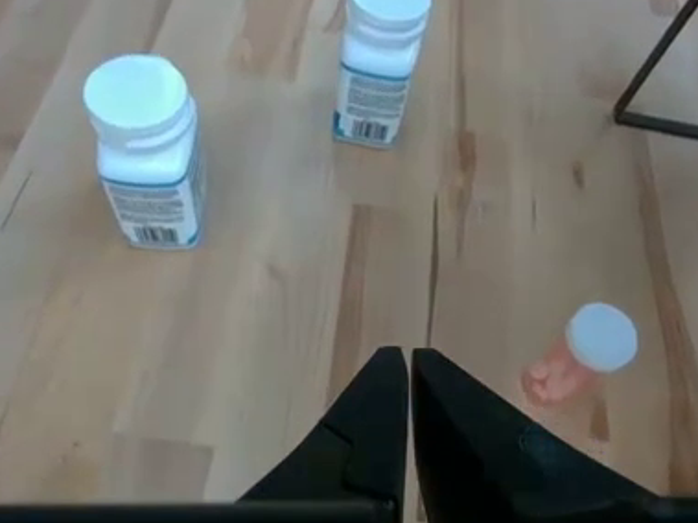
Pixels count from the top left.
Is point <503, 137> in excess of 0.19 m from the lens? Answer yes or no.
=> yes
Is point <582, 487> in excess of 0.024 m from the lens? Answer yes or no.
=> yes
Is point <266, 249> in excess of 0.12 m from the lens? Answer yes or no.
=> yes
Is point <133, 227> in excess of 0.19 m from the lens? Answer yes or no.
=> yes
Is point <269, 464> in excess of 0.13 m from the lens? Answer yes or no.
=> yes
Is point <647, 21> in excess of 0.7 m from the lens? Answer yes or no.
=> no
